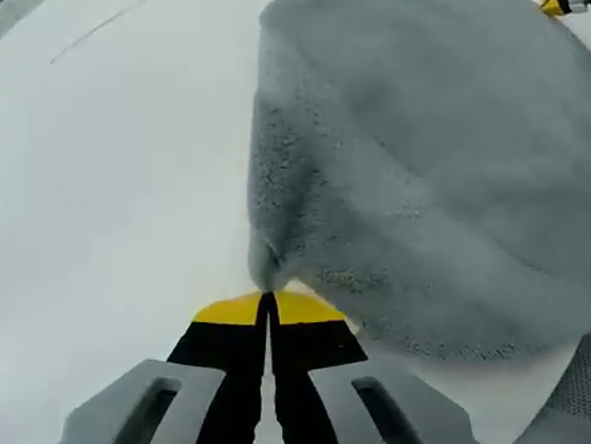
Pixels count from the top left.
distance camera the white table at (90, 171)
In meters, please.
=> 0.162
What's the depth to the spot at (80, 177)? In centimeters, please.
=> 16.1
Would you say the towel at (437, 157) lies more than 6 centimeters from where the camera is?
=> Yes.
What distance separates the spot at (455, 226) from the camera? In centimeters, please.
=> 13.3
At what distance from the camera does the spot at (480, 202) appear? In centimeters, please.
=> 13.6
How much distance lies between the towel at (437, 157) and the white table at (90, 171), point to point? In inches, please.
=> 9.1
